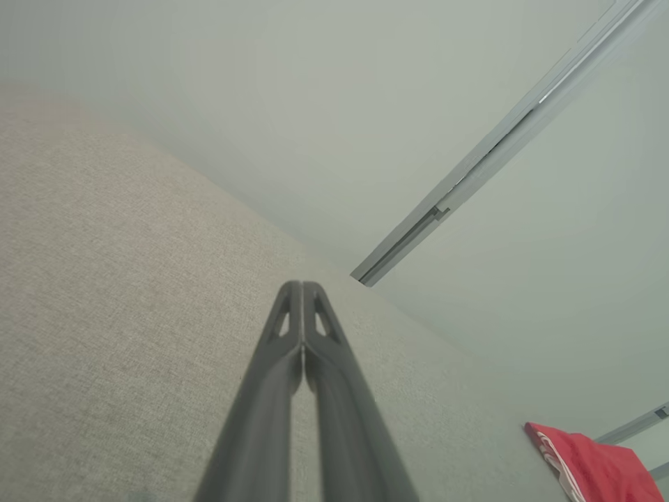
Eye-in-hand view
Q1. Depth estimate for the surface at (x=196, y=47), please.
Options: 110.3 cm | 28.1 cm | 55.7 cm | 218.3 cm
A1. 55.7 cm

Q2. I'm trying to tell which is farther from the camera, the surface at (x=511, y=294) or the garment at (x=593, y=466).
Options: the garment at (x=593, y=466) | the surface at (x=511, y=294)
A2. the surface at (x=511, y=294)

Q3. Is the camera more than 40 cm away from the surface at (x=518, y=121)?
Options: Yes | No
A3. Yes

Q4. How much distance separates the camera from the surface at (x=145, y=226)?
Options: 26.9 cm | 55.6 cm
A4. 26.9 cm

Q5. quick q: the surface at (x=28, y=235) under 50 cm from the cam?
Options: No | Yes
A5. Yes

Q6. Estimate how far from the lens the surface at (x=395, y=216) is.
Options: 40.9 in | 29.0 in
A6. 29.0 in

